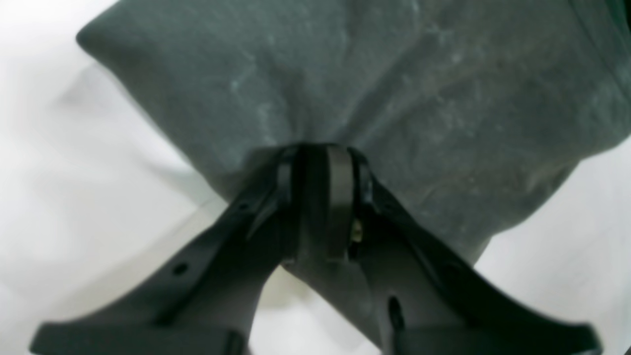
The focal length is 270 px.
Question: How far away does the spot at [75, 296] sit from the point where this was shot in cm? Leave out the unit.
Answer: 10.3

Question: Give me the range from the camera to the spot at [73, 262]. In cm, please. Leave out the unit.
Answer: 10.1

Question: How far off is the spot at [139, 223] from whoever took this picture in cm? Leave out the unit.
Answer: 10.4

Question: The spot at [75, 277] — depth in cm? Leave out the unit.
Answer: 10.2

